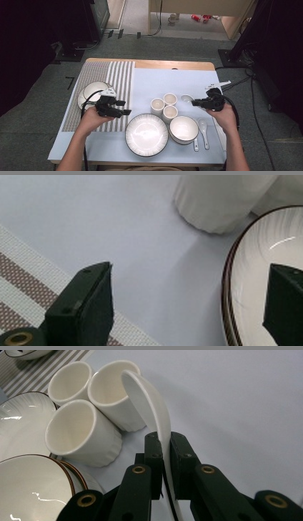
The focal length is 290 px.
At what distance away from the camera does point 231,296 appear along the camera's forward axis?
0.152 meters

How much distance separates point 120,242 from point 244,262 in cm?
8.7

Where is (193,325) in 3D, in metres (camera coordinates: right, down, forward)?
(0.027, 0.043, 0.185)

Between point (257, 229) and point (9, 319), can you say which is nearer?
point (9, 319)

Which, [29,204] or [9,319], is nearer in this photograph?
[9,319]

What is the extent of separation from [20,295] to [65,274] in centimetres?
2.9

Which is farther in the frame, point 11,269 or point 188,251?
point 188,251

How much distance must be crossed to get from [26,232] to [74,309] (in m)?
0.142

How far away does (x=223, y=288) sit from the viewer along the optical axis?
0.161 meters

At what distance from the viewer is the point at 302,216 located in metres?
0.212

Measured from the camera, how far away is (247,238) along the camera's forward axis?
7.28 inches

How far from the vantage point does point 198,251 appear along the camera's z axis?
0.715 ft

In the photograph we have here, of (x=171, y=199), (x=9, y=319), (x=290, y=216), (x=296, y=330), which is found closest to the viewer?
(x=296, y=330)

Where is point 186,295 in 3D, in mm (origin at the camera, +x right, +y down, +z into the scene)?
(24, 24, 196)

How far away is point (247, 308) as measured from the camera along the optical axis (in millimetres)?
180

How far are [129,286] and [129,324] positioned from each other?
1.04 inches

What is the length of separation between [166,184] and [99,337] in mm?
189

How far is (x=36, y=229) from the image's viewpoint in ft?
0.647

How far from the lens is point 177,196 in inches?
8.92

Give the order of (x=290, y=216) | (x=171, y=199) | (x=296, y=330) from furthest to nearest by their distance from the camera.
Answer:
(x=171, y=199) → (x=290, y=216) → (x=296, y=330)

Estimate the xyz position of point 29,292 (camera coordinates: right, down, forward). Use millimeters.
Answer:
(-72, 19, 173)

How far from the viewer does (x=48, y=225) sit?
201 mm

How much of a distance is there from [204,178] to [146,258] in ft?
0.221
